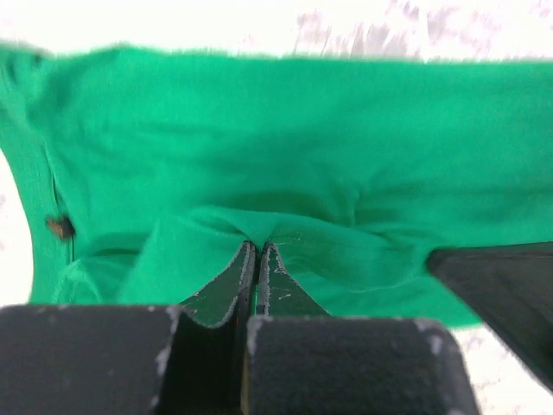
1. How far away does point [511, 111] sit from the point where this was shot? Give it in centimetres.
25.9 cm.
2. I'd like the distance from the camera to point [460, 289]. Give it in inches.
7.1 in.
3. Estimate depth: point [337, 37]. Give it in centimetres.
23.4 cm.
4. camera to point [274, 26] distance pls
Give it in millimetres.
226 mm.
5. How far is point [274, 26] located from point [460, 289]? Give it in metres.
0.199 m.
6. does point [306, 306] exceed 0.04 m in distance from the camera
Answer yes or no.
Yes.
